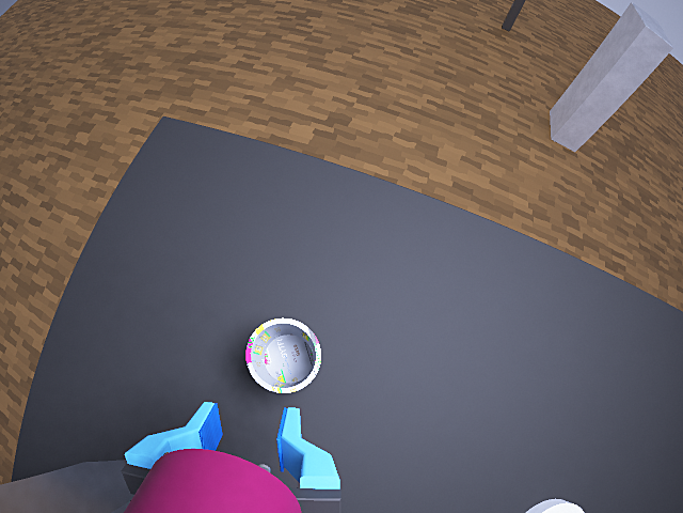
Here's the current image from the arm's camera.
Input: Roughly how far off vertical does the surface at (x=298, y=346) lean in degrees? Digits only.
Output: 90
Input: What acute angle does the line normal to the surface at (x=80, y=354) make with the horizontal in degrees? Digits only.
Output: 90
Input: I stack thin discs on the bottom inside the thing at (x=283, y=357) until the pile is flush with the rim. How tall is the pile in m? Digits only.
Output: 0.05
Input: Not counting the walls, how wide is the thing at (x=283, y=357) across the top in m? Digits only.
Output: 0.04
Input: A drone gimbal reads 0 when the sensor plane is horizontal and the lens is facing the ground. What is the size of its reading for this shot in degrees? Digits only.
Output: 20
